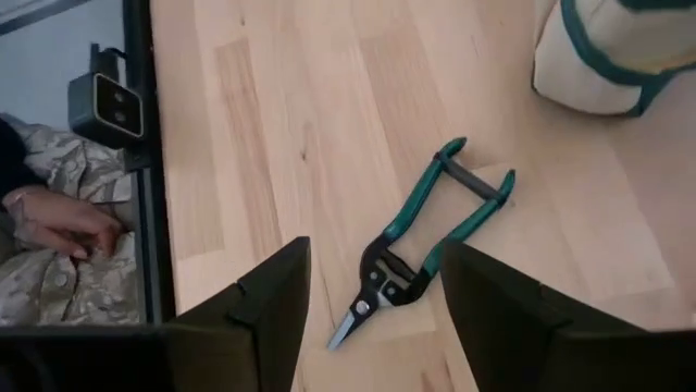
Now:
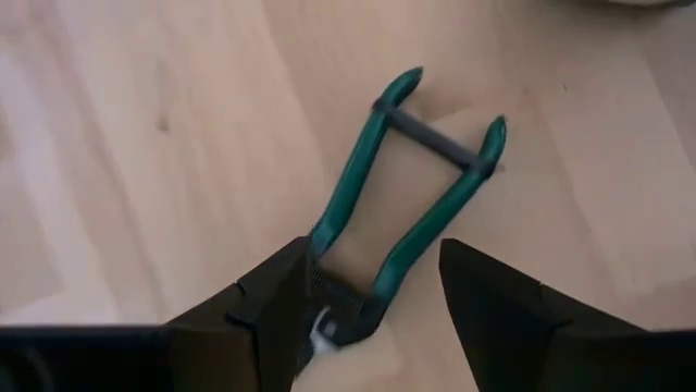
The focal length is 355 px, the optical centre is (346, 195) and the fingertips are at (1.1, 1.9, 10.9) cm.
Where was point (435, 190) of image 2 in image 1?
[467, 211]
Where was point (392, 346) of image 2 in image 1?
[429, 311]
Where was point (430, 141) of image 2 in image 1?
[466, 180]
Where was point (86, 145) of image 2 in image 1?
[256, 164]
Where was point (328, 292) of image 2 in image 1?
[392, 268]
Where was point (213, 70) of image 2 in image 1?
[338, 127]
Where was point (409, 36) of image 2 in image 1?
[460, 117]
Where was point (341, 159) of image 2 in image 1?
[410, 187]
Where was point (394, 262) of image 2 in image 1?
[435, 254]
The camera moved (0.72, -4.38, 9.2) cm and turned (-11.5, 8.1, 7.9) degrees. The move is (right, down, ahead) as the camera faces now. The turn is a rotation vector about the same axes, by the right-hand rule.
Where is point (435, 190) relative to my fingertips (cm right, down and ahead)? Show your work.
Match in image 1: (467, 211)
Lens distortion: small
Corrected for the turn = (467, 211) rotated by (11.5, -8.1, -7.9) degrees = (411, 127)
Shift in y = 127 - 190 = -63 px
Pixels from centre = 127 - 195 = -68 px
Depth = (focal length * move down - pixels from centre * move ahead) / shift = (355 * (-4.38) - (-68) * 9.2) / (-63) = (-1554.9 - (-625.6)) / (-63) = -929.3 / (-63) = 14.8 cm
Right of the camera = (x - centre x) * depth / focal length = (435 - 346) * 14.8 / 355 = 3.7 cm
Down from the camera = (y - centre y) * depth / focal length = (190 - 195) * 14.8 / 355 = -0.2 cm
Offset = (right, down, depth) - fingertips = (3.7, -0.2, 14.8) - (1.1, 1.9, 10.9) = (2.6, -2.1, 3.9) cm
If I closed now, would that point be between the fingertips? no
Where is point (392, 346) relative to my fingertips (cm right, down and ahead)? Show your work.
Match in image 1: (429, 311)
Lens distortion: small
Corrected for the turn = (429, 311) rotated by (11.5, -8.1, -7.9) degrees = (385, 226)
Shift in y = 226 - 346 = -120 px
Pixels from centre = 226 - 195 = 31 px
Depth = (focal length * move down - pixels from centre * move ahead) / shift = (355 * (-4.38) - 31 * 9.2) / (-120) = (-1554.9 - 285.2) / (-120) = -1840.1 / (-120) = 15.3 cm
Right of the camera = (x - centre x) * depth / focal length = (392 - 346) * 15.3 / 355 = 2.0 cm
Down from the camera = (y - centre y) * depth / focal length = (346 - 195) * 15.3 / 355 = 6.5 cm
Offset = (right, down, depth) - fingertips = (2.0, 6.5, 15.3) - (1.1, 1.9, 10.9) = (0.9, 4.6, 4.4) cm
If I closed now, would that point be between the fingertips? no
